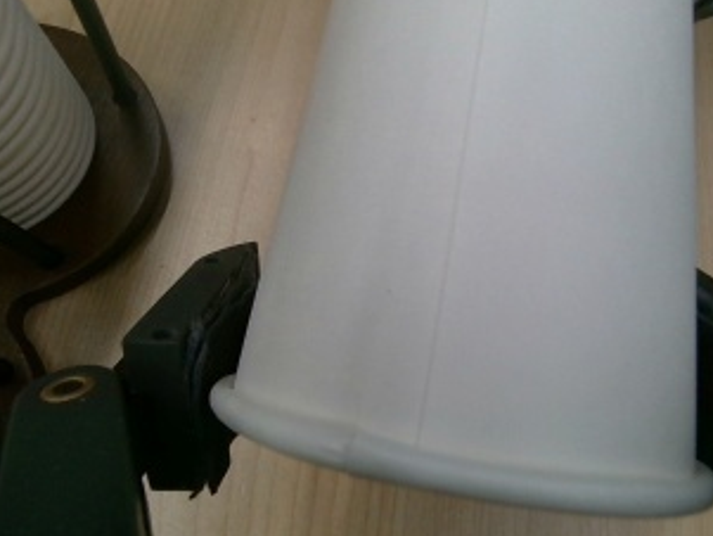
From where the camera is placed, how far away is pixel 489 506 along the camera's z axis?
16.7 cm

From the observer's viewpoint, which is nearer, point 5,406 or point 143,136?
point 5,406

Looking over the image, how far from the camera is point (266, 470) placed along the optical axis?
0.166 metres

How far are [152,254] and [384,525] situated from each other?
121 millimetres

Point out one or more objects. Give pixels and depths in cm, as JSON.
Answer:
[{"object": "cup", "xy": [484, 224], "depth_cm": 5.3}]

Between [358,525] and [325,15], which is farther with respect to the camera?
[325,15]

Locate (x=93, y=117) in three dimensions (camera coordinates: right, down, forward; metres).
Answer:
(-0.094, -0.054, 0.188)

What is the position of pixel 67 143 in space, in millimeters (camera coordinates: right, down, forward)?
(-92, -40, 168)

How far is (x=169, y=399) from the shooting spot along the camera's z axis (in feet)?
0.224

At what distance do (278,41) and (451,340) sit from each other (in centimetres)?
20.0

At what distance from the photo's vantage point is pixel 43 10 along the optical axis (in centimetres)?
21.5

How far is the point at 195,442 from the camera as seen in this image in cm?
7.0

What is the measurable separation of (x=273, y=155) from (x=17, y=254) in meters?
0.092

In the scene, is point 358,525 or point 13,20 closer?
point 13,20

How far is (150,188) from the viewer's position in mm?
184

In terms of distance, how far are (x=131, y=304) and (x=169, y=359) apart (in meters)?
0.125

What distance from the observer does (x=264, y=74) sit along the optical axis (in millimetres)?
213

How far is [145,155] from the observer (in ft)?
0.611
